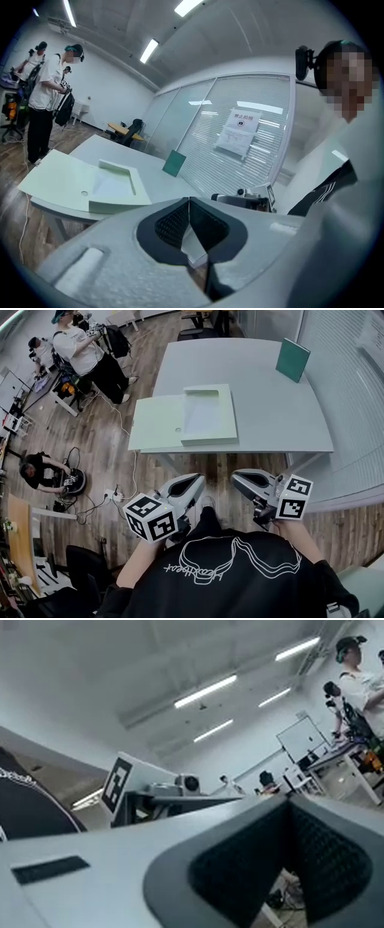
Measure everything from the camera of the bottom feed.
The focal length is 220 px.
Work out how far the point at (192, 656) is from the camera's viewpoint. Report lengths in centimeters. About 435.5 centimeters
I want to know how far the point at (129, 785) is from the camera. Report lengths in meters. About 0.253 meters
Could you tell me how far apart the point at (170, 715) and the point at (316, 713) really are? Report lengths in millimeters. About 3942 millimeters
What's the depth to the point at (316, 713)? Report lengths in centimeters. About 550.0 centimeters
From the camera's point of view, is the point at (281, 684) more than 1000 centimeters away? No
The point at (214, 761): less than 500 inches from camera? Yes
